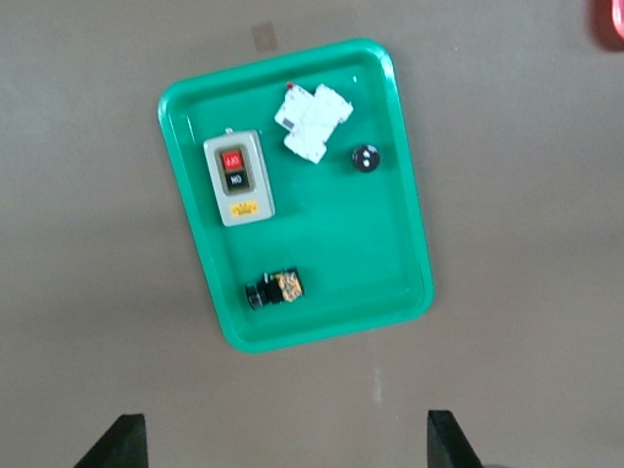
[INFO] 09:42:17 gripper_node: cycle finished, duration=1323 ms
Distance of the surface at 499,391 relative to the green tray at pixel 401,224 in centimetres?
27 cm.
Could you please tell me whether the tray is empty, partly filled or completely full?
Partly filled
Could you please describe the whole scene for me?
A green tray with rounded corners lies on a plain brownish-grey surface, holding a grey switch box with a red and a black button, a white plastic part, a small round black piece and a black cylindrical component. Two dark gripper fingers show at the bottom edge, and part of a red or pink object is visible in the top right corner.
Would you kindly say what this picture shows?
It shows a green tray holding a few small electrical-looking parts on a brownish-grey surface, seen from above with gripper fingers at the bottom edge.
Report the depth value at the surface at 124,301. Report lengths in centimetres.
61 cm.
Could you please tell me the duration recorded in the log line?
The recorded duration is 1323 ms.
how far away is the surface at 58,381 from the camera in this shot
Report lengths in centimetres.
63 cm.
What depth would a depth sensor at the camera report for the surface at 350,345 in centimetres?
62 cm.
